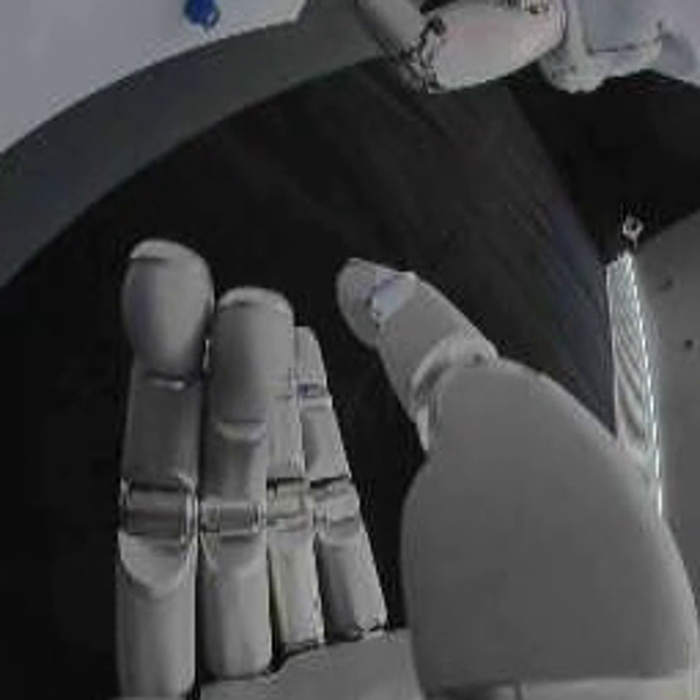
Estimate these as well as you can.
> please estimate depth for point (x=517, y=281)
About 146.1 cm
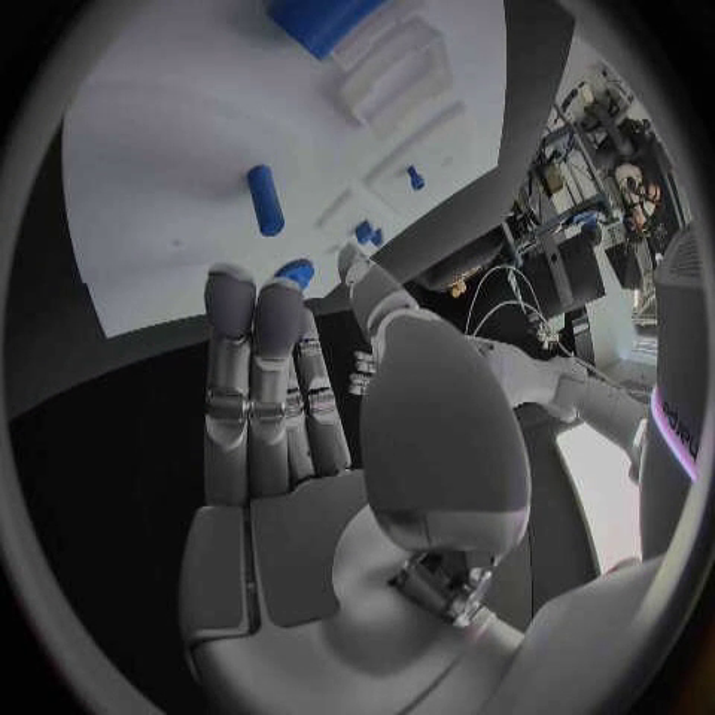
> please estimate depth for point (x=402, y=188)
About 19.7 cm
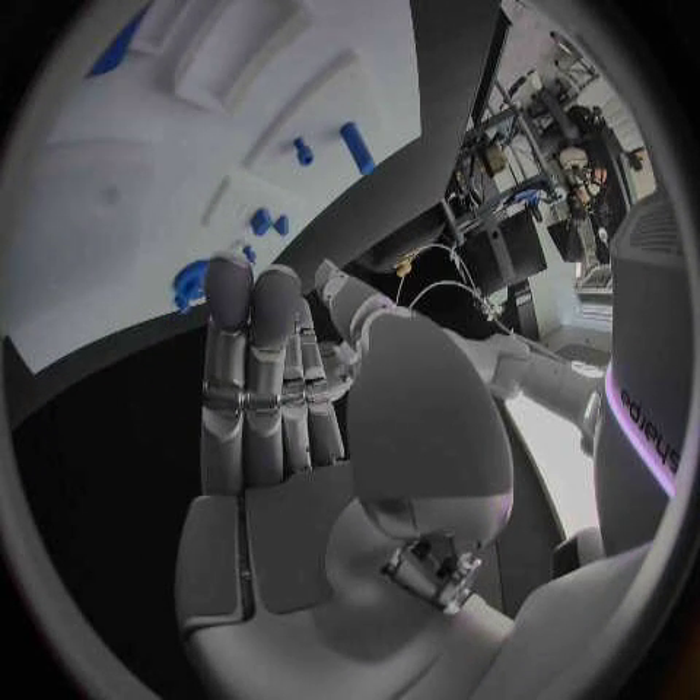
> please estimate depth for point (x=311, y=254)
About 43.7 cm
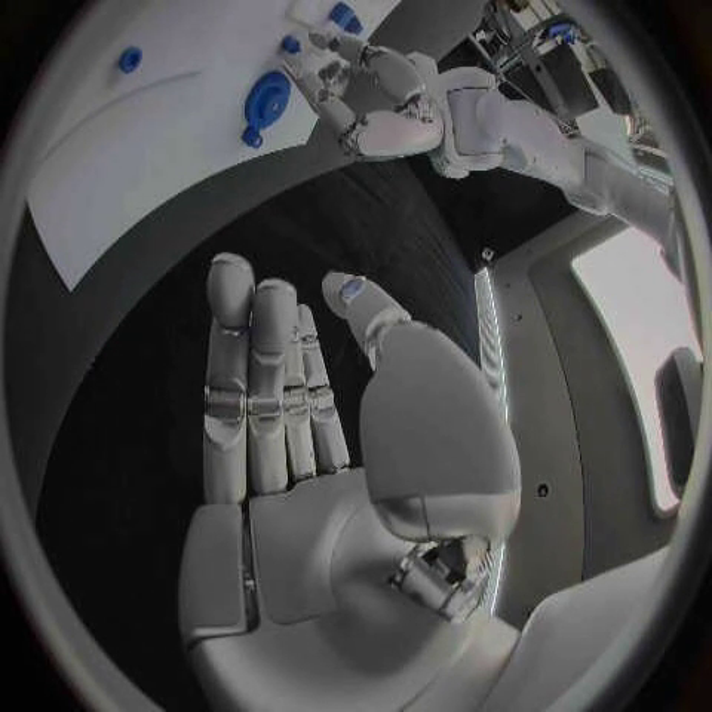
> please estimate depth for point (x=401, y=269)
About 125.6 cm
